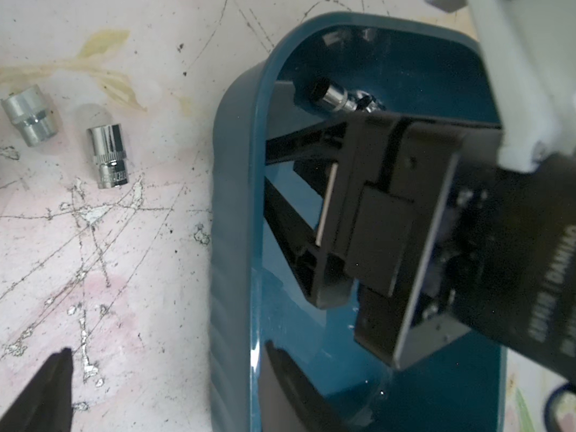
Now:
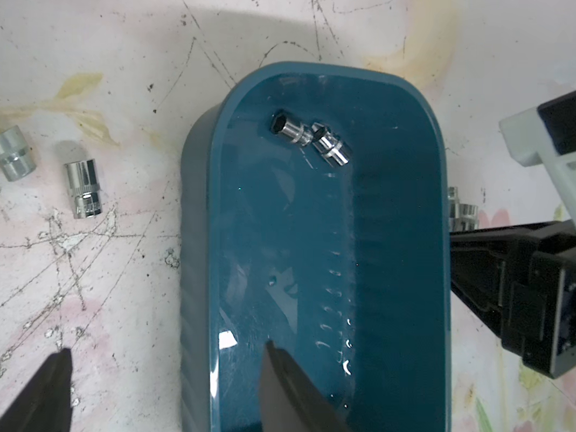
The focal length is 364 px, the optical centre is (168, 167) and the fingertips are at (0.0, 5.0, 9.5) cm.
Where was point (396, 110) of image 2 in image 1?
[453, 75]
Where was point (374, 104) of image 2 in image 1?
[427, 68]
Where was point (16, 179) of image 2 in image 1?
[37, 144]
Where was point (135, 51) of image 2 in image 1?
[164, 7]
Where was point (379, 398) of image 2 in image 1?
[420, 385]
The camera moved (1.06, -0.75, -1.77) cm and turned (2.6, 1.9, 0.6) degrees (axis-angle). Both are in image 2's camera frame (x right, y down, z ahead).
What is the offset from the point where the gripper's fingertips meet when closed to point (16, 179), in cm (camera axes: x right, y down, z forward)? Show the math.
Match in image 1: (37, 144)
Lens distortion: small, but non-square pixels can throw off triangulation
Depth by eye: about 18.5 cm
Right of the camera = (x - centre x) * depth / focal length = (16 - 168) * 18.5 / 364 = -7.7 cm
Down from the camera = (y - centre y) * depth / focal length = (179 - 167) * 18.5 / 364 = 0.6 cm
Offset = (right, down, depth) - fingertips = (-7.7, 0.6, 18.5) - (0.0, 5.0, 9.5) = (-7.7, -4.4, 9.0) cm
Between the fingers? no
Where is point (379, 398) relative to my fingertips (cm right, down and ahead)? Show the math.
Match in image 1: (420, 385)
Lens distortion: small
Without the rotation = (420, 385) rotated by (-2.6, -1.9, -0.6) degrees = (412, 400)
Disparity in x = 412 - 379 = 33 px
Pixels from centre = 412 - 168 = 244 px
Depth = (focal length * move right - pixels from centre * move ahead) / disparity = (364 * 1.06 - 244 * (-1.77)) / 33 = (385.84 - (-431.88)) / 33 = 817.72 / 33 = 24.8 cm
Right of the camera: about 14.4 cm
Down from the camera: about 14.8 cm
Offset = (right, down, depth) - fingertips = (14.4, 14.8, 24.8) - (0.0, 5.0, 9.5) = (14.4, 9.8, 15.3) cm
Between the fingers? no
